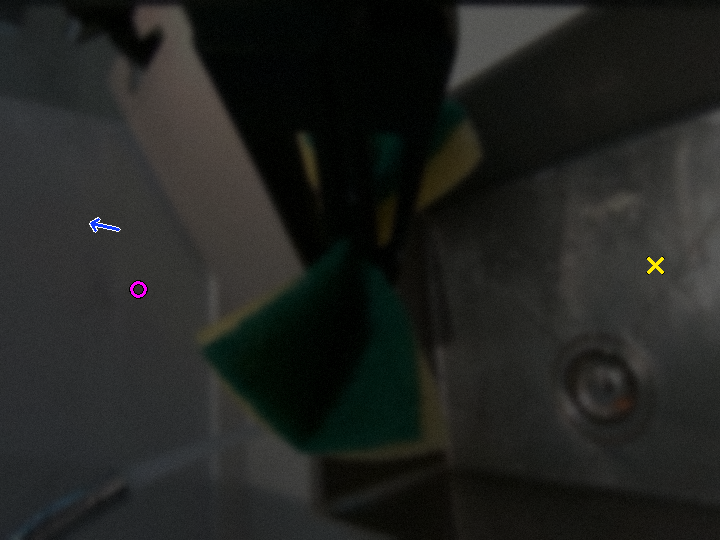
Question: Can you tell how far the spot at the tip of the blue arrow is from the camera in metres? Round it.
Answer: Close to 0.57 m.

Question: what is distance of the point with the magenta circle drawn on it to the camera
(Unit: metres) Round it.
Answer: 0.59 m or so.

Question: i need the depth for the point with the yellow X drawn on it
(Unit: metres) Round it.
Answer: Somewhere near 0.47 m.

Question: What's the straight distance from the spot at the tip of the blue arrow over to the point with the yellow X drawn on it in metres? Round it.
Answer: Roughly 0.61 m.

